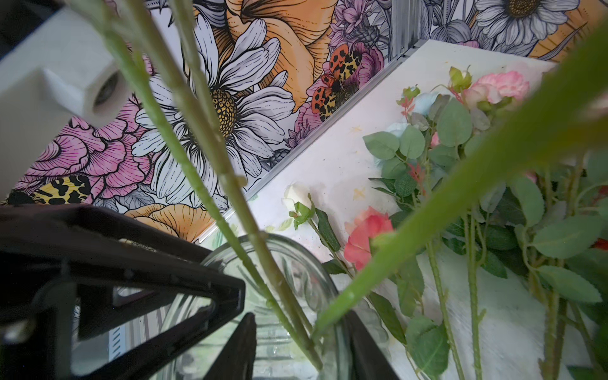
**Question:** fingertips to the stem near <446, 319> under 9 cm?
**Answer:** Nope.

